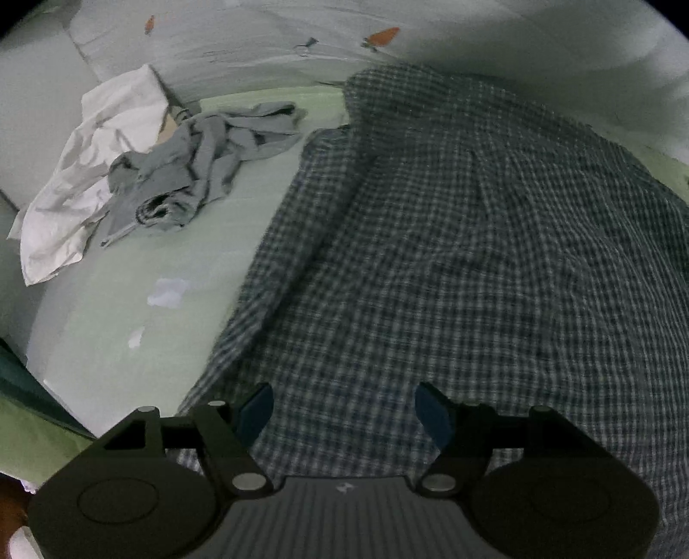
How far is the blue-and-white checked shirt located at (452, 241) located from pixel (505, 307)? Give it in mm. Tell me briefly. From the blue-and-white checked shirt located at (452, 241) to pixel (505, 307) it is 87 mm.
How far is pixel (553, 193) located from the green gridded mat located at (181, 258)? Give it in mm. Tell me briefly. From pixel (553, 193) to the green gridded mat located at (181, 258) it is 450 mm.
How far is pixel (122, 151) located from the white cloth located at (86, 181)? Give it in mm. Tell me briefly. From pixel (122, 151) to the white cloth located at (86, 181) it is 104 mm.
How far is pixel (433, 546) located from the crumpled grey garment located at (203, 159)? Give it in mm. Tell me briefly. From pixel (433, 546) to the crumpled grey garment located at (203, 159) it is 492 mm.
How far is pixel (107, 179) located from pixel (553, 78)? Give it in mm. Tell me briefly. From pixel (107, 179) to pixel (553, 78) it is 833 mm.
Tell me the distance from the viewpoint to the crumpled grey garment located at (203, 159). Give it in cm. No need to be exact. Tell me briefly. The z-distance from the camera to the crumpled grey garment located at (203, 159) is 40 cm.
